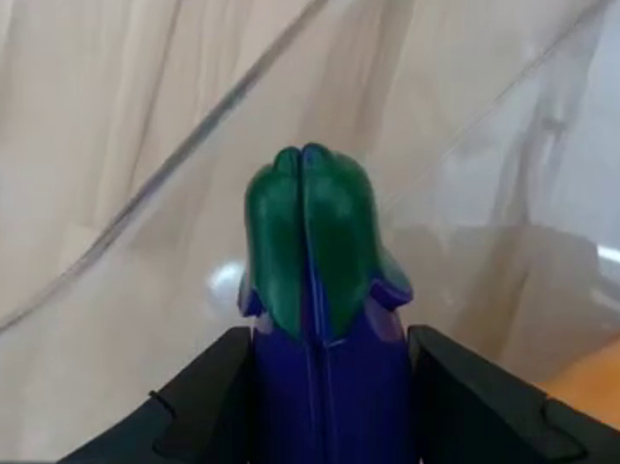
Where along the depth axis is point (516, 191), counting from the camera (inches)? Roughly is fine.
around 6 inches
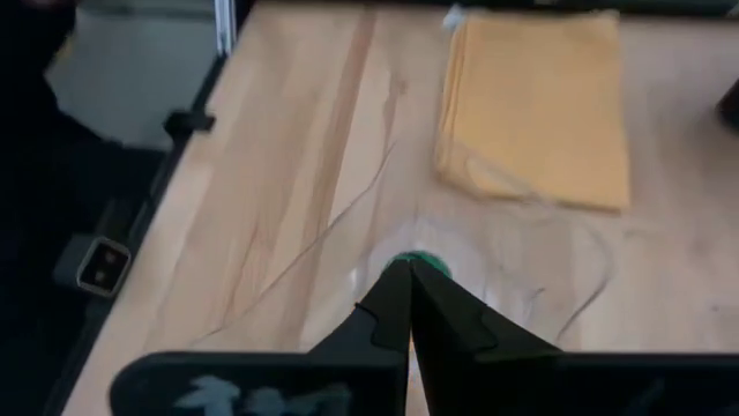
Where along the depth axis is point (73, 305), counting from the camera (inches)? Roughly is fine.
around 14 inches
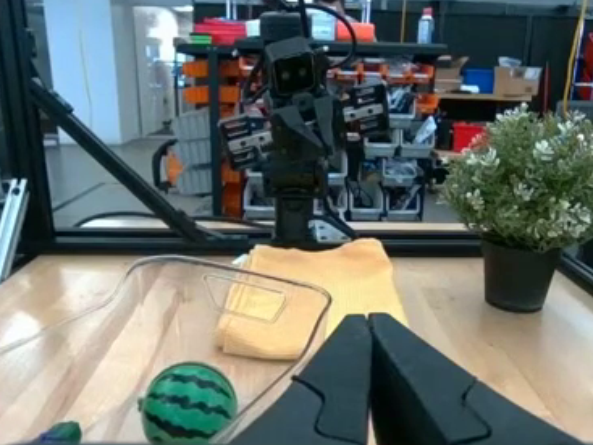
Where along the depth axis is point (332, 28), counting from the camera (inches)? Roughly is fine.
around 83 inches
